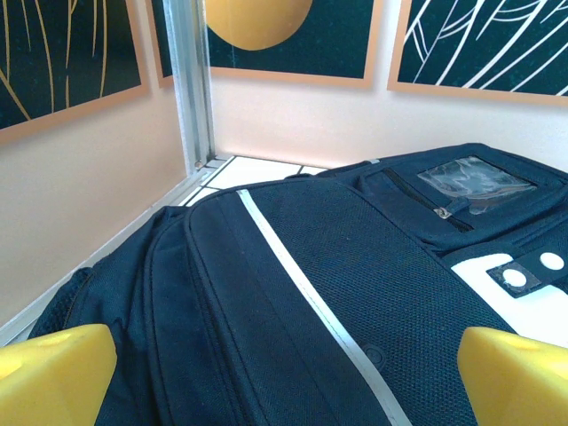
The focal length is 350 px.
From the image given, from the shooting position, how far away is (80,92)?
1.093ft

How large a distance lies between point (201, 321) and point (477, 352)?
0.141m

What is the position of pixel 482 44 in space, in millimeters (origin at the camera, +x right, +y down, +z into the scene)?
(223, -190, 388)

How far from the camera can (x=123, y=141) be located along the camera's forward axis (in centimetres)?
39.4

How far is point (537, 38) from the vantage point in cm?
37.1

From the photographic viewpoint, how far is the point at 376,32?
0.413 meters

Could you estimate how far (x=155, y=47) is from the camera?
16.68 inches

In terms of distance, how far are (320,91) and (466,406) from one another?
398mm

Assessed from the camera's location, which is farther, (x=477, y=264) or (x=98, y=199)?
(x=98, y=199)

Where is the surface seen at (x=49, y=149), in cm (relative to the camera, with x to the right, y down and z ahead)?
(-20.5, -5.8, 30.6)

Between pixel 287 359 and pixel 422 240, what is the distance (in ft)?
0.502

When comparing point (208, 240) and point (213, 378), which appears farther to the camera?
point (208, 240)

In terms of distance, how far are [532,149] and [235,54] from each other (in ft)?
1.299

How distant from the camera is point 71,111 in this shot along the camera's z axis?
0.325 meters

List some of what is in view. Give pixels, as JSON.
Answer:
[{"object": "clear plastic window pocket", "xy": [470, 182]}]

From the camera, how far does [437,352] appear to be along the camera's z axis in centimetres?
18.1

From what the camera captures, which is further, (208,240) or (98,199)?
(98,199)

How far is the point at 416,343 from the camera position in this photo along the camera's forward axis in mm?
184
